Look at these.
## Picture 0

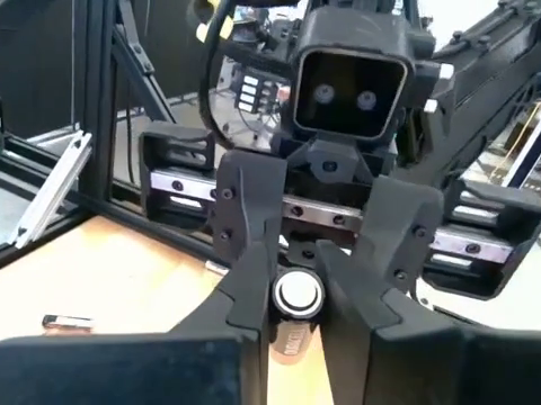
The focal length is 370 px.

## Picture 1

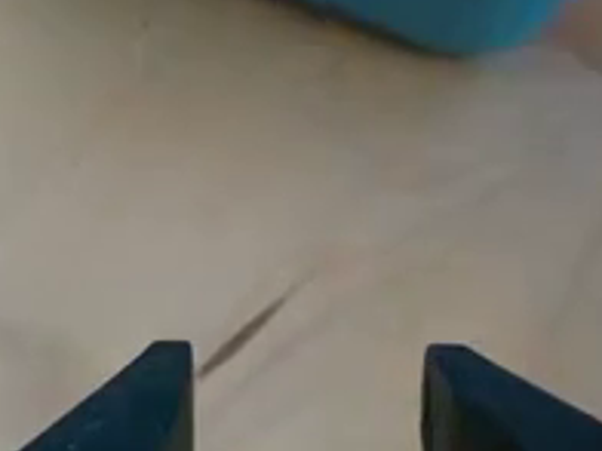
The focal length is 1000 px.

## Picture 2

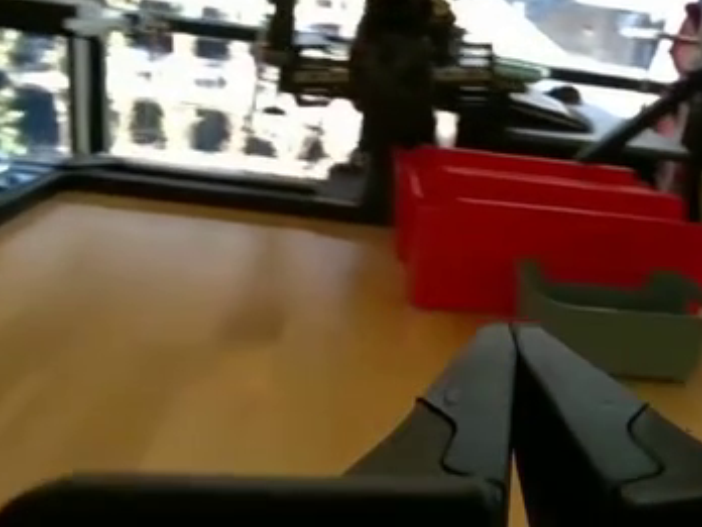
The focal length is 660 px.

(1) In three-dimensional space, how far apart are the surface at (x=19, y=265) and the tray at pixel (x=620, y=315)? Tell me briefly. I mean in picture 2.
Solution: Around 47.8 cm.
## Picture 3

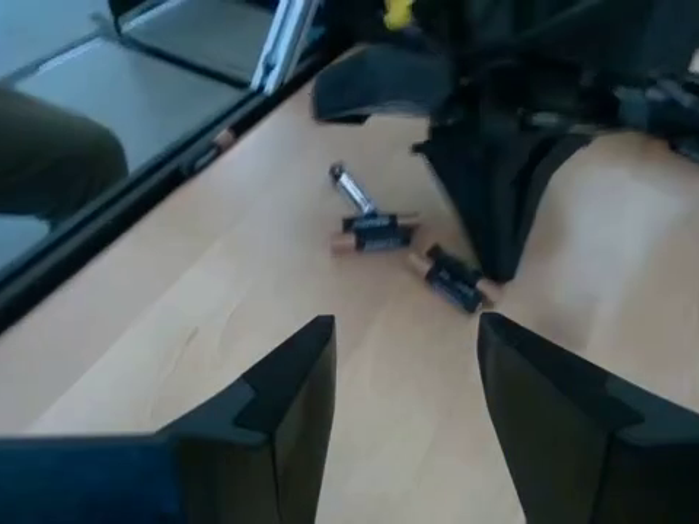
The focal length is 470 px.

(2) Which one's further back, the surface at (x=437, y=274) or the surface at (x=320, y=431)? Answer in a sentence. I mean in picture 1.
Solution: It would be the surface at (x=437, y=274).
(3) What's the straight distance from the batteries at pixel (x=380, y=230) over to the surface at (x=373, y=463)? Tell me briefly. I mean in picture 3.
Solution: About 11.8 cm, straight-line.
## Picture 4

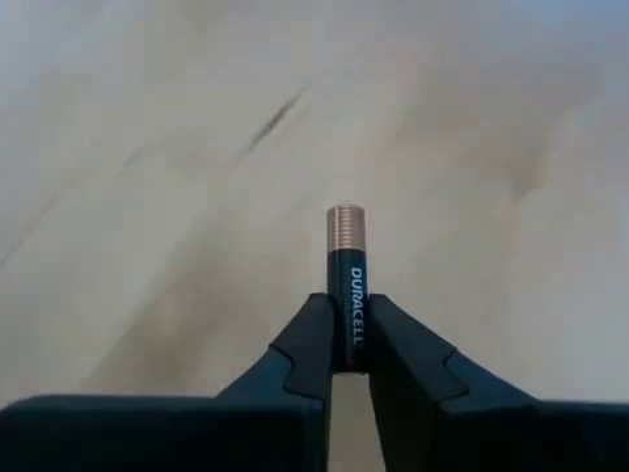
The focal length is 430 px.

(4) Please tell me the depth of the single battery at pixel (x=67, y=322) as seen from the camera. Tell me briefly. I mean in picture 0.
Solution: Roughly 30.4 cm from the viewpoint.
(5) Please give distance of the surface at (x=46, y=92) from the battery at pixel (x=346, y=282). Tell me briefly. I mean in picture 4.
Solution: approx 14.1 cm
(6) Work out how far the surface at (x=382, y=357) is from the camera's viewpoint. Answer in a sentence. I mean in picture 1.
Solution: The depth is 17.9 cm.
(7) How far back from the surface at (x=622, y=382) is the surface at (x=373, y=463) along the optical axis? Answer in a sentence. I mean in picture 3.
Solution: Depth difference is 11.5 cm.
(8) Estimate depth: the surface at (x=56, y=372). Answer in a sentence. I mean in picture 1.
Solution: The camera is 15.8 cm from the surface at (x=56, y=372).
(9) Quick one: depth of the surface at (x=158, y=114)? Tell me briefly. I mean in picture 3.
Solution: About 166.1 cm from the camera.
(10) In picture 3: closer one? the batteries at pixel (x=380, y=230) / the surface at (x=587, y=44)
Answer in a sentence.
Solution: The surface at (x=587, y=44) is closer to the camera.
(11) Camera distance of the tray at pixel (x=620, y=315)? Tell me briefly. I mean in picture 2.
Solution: About 44.8 cm from the camera.
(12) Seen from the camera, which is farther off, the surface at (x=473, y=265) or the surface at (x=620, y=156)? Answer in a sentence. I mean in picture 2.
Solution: The farther one is the surface at (x=620, y=156).
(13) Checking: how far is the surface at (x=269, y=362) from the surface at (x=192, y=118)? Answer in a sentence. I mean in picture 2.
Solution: It comes to 286.9 cm.
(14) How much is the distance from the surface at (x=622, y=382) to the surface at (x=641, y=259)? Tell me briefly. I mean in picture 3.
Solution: About 22.4 cm apart.
